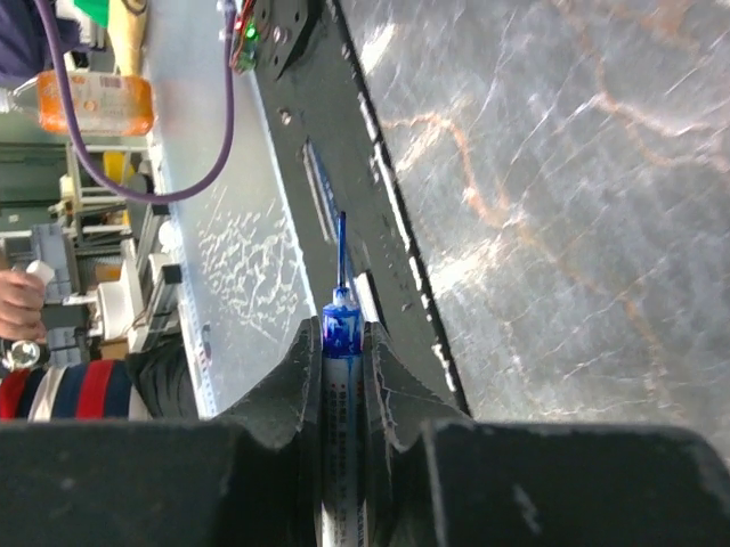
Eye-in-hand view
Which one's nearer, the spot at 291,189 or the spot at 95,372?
the spot at 291,189
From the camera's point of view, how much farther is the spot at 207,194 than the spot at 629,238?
about 38.8 cm
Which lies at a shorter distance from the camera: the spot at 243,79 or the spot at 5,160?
the spot at 243,79
